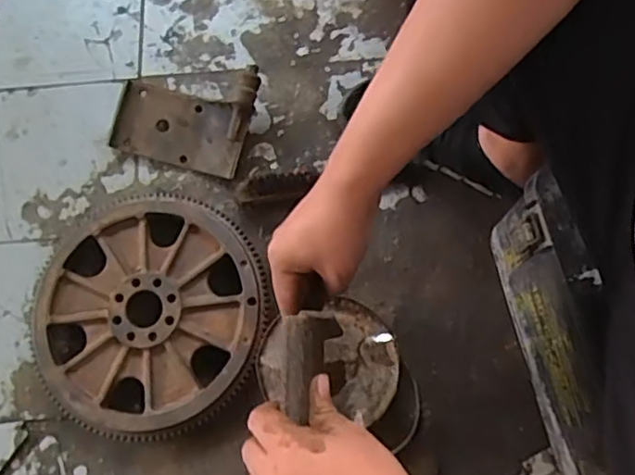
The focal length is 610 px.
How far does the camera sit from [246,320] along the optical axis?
0.77 meters

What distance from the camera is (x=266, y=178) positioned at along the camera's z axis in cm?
82.5

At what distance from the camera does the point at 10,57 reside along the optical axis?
2.985ft

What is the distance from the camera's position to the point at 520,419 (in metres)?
0.77

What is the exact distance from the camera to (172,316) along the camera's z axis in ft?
2.55

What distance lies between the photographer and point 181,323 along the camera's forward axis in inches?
30.60

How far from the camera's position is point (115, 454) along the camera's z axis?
77.5cm

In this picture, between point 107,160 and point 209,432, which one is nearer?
point 209,432

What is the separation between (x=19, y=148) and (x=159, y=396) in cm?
42.5

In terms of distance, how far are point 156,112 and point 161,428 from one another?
1.410 ft

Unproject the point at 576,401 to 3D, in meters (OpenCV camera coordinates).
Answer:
(0.269, 0.171, 0.648)

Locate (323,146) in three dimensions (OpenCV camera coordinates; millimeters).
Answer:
(8, -130, 870)

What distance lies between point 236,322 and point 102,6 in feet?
1.78

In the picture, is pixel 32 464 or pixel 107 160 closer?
pixel 32 464

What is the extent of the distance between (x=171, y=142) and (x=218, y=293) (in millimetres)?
236

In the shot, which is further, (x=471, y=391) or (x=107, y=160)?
(x=107, y=160)

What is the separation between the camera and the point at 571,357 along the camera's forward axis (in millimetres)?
639

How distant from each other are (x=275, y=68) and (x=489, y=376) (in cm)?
52.6

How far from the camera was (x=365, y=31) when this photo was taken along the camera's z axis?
2.973 ft

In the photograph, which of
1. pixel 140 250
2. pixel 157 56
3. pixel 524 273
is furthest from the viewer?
pixel 157 56

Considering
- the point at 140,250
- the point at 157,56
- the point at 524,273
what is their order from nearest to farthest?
the point at 524,273, the point at 140,250, the point at 157,56

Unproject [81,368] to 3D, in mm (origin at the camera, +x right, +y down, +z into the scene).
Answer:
(-298, 165, 764)

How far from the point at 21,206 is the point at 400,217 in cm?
53.3
